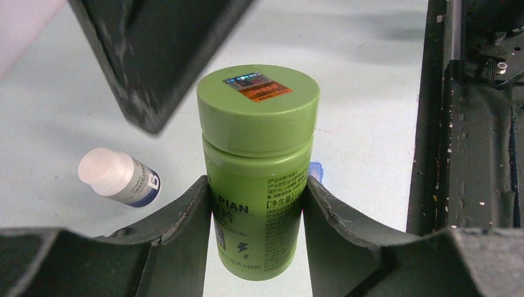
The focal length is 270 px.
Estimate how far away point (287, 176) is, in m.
0.105
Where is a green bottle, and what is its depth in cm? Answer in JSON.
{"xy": [257, 98], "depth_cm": 9.5}
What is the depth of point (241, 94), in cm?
9.8
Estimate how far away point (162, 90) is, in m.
0.079
